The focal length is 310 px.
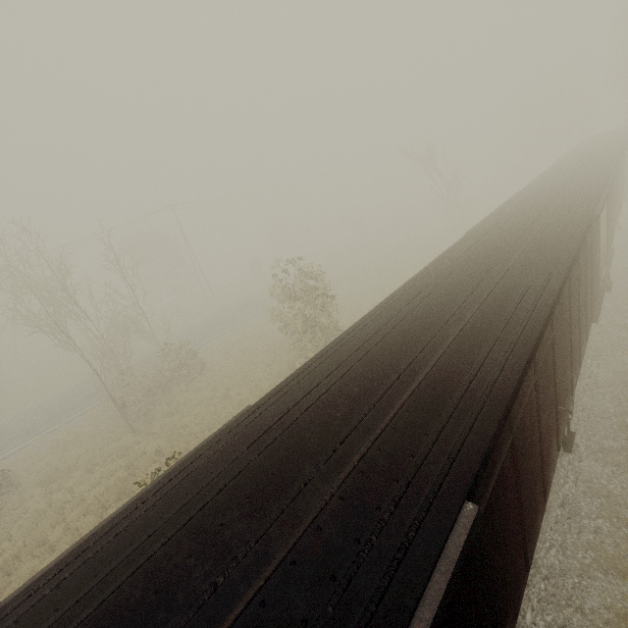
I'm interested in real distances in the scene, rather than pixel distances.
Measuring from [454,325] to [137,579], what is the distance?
17.0 feet

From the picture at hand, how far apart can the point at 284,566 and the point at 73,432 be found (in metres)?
20.6

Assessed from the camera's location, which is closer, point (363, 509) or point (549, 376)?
point (363, 509)

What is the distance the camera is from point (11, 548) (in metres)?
11.2

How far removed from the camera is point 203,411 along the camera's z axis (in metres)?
16.0

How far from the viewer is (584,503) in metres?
6.91

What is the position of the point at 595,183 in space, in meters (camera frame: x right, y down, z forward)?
(11.02, -5.14, 12.31)

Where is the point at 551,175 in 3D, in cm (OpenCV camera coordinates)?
(1235, -721, 1630)

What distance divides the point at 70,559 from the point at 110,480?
12.0m

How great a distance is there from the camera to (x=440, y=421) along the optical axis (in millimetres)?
3639

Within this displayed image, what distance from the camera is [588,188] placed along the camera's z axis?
38.0 ft

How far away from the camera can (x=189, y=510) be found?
3.41 metres

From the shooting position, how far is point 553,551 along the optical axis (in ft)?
20.5

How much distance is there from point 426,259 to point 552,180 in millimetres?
13549

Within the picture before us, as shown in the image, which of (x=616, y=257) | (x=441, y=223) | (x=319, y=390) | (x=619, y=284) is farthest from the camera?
(x=441, y=223)

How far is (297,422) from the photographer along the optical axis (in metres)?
4.19

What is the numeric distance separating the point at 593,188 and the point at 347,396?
13505mm

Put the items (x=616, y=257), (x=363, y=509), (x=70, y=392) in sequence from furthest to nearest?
(x=70, y=392) → (x=616, y=257) → (x=363, y=509)

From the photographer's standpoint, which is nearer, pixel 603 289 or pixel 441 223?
pixel 603 289

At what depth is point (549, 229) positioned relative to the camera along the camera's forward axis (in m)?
8.61

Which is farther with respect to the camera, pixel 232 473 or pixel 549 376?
pixel 549 376

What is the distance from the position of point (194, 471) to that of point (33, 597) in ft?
5.85
